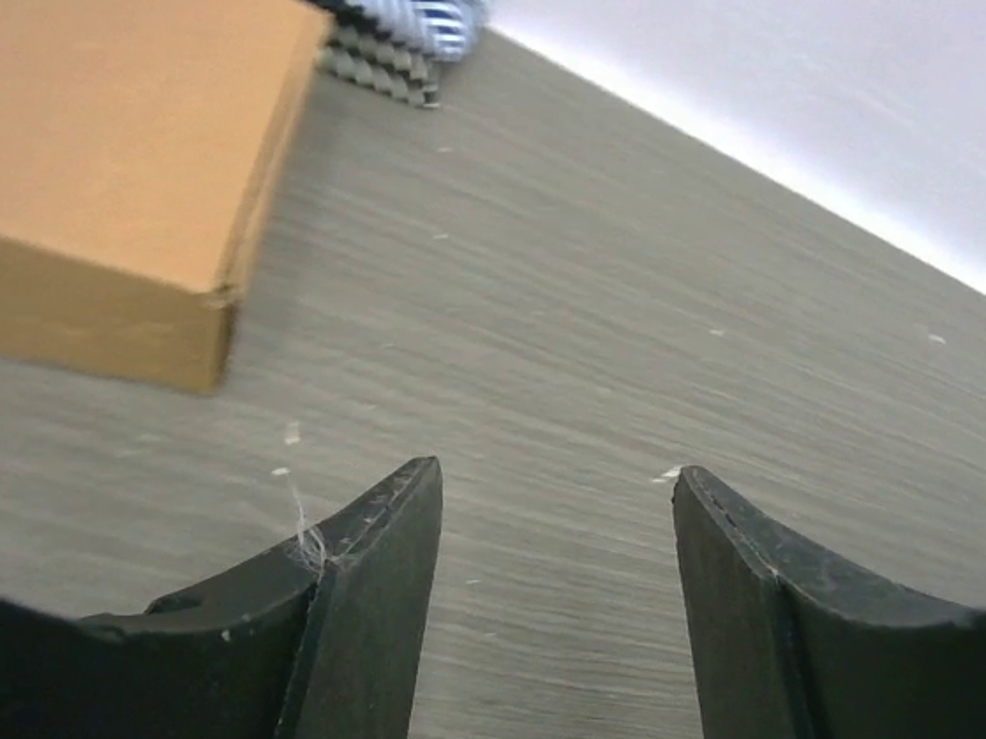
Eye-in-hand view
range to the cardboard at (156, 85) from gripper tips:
22.3 cm.
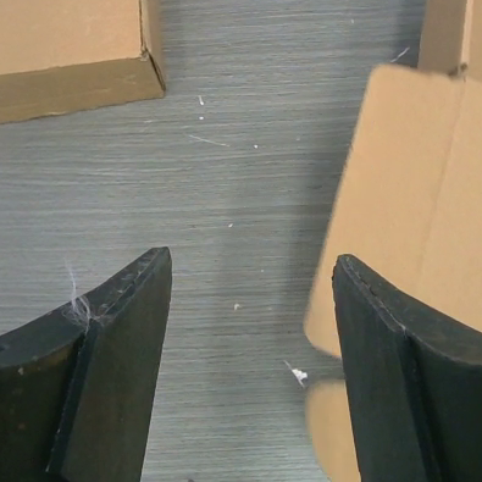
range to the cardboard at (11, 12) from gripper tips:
35.6 cm.
